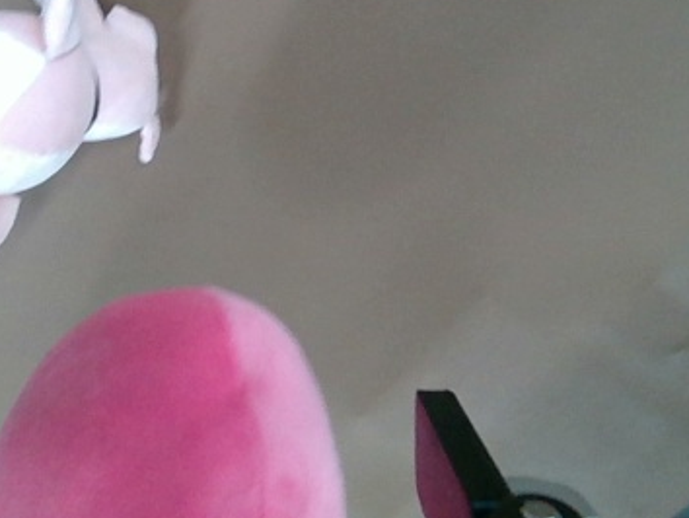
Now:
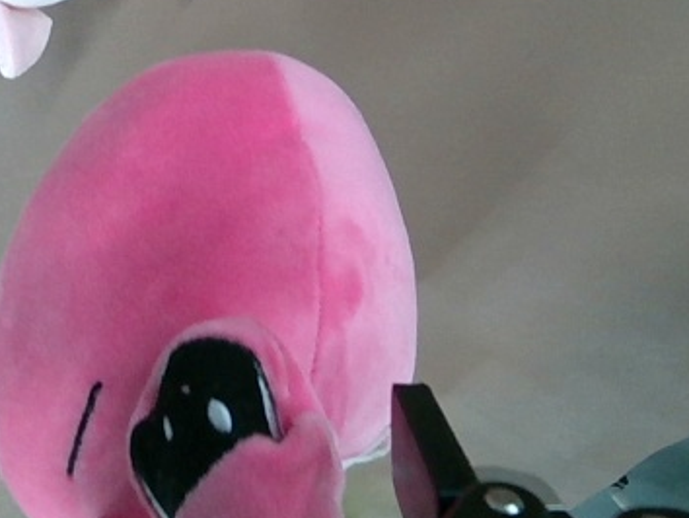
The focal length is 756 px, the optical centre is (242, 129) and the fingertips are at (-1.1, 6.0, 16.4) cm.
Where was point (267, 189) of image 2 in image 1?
[216, 456]
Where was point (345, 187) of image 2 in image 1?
[283, 443]
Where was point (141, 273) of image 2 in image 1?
out of view
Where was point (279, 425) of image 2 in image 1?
out of view
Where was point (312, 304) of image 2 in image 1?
out of view
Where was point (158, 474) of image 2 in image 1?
out of view
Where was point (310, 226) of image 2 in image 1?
[252, 490]
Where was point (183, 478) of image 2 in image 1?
out of view
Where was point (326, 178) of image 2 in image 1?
[266, 437]
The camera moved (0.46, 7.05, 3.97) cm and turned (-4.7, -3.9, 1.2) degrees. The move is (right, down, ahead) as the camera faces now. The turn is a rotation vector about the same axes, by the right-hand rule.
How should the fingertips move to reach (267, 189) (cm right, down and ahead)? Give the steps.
In image 1: (216, 456)
Lens distortion: small
Corrected for the turn = (216, 456) rotated by (4.7, 3.9, -1.2) degrees = (274, 385)
Shift in y = 385 - 189 = 196 px
Pixels from centre = 385 - 129 = 256 px
Depth = (focal length * move down - pixels from centre * move ahead) / shift = (756 * 7.05 - 256 * 3.97) / 196 = (5329.8 - 1016.32) / 196 = 4313.48 / 196 = 22.0 cm
Right of the camera = (x - centre x) * depth / focal length = (267 - 242) * 22.0 / 756 = 0.7 cm
Down from the camera = (y - centre y) * depth / focal length = (189 - 129) * 22.0 / 756 = 1.7 cm
From the fingertips = (right, down, depth) - fingertips = (0.7, 1.7, 22.0) - (-1.1, 6.0, 16.4) = (1.8, -4.3, 5.6) cm
Between the fingers? no
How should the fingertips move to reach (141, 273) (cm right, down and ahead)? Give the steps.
In image 1: out of view, so can't triangulate
Depth by eye ~ 20.2 cm
Right of the camera = (x - centre x) * depth / focal length = (141 - 242) * 20.2 / 756 = -2.7 cm
Down from the camera = (y - centre y) * depth / focal length = (273 - 129) * 20.2 / 756 = 3.8 cm
From the fingertips = (right, down, depth) - fingertips = (-2.7, 3.8, 20.2) - (-1.1, 6.0, 16.4) = (-1.6, -2.2, 3.8) cm
Between the fingers? no
